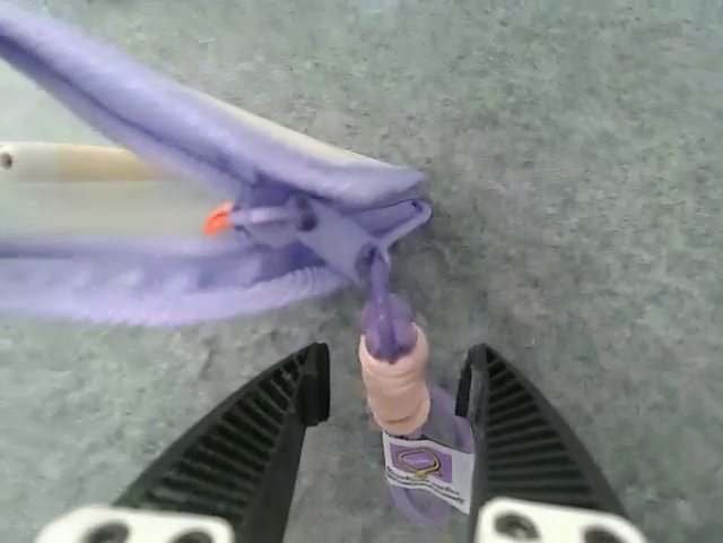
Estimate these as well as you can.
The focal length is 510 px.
<question>Estimate the camera's range to pixel (103, 498). Use cm. Digits only.</question>
<answer>22.8</answer>
<question>Tell me how far into the scene pixel (55, 406) sits, measured from the camera. Use cm. Digits only.</question>
<answer>25.0</answer>
<question>Roughly how much farther back than pixel (638, 463) is pixel (478, 32)? Use cm. Digits only.</question>
<answer>10.7</answer>
<question>Pixel (275, 342) and pixel (164, 51): which one is nearer to the camera?</question>
<answer>pixel (275, 342)</answer>
<question>distance camera pixel (330, 137)
Use cm. Digits only.</question>
<answer>29.1</answer>
